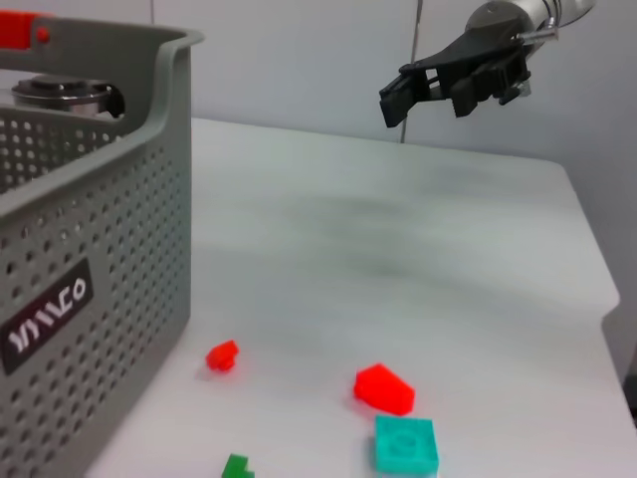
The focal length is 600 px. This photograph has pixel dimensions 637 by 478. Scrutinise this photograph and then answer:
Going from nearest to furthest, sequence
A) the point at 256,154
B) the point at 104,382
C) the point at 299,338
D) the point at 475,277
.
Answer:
1. the point at 104,382
2. the point at 299,338
3. the point at 475,277
4. the point at 256,154

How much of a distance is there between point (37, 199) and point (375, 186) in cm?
52.6

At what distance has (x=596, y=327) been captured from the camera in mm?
458

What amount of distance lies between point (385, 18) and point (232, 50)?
228mm

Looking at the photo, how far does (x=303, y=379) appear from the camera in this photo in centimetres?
38.1

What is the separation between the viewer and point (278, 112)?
91.8 cm

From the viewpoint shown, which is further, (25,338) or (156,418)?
(156,418)

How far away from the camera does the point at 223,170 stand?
733mm

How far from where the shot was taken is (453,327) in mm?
445

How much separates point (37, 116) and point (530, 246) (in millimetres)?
439

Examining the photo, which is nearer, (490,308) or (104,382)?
(104,382)

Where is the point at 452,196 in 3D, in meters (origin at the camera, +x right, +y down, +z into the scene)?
(0.160, -0.053, 0.693)

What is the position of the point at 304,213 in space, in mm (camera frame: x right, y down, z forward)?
(-9, -30, 624)

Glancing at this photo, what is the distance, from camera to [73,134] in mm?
419

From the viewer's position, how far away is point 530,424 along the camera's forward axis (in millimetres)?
355

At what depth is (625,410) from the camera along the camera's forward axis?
371mm

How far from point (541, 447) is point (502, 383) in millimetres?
55

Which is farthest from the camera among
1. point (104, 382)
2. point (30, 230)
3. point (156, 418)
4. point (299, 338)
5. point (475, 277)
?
point (475, 277)

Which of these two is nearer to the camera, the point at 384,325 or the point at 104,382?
the point at 104,382

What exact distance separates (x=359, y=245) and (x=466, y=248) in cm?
10.1

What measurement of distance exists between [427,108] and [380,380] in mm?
589

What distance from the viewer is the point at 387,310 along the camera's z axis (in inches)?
18.20

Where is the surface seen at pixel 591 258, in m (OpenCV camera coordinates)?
(0.258, 0.014, 0.567)
